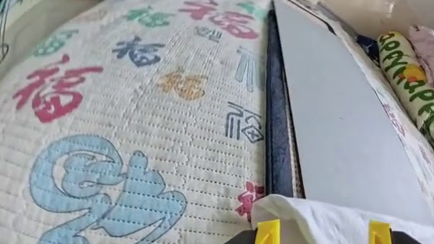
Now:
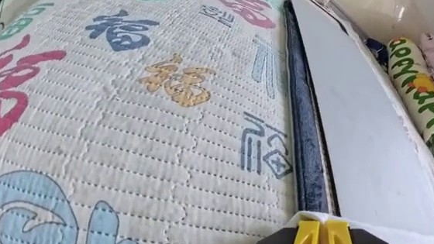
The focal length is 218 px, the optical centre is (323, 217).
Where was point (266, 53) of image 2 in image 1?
[248, 60]
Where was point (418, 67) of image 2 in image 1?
[407, 58]
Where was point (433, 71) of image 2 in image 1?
[422, 61]
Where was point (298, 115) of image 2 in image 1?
[271, 102]
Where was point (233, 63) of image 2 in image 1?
[221, 69]
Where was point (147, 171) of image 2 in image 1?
[165, 136]
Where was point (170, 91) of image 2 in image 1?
[178, 91]
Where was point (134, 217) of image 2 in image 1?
[157, 159]
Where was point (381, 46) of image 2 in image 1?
[371, 41]
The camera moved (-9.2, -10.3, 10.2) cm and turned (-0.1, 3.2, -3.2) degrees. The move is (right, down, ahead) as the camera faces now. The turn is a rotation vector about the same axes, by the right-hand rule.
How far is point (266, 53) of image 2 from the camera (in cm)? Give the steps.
In image 1: (248, 60)
Lens distortion: too large to triangulate
Estimated depth ≈ 40.4 cm
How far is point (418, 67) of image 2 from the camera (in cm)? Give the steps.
In image 1: (407, 58)
Lens distortion: too large to triangulate
Estimated depth ≈ 186.8 cm
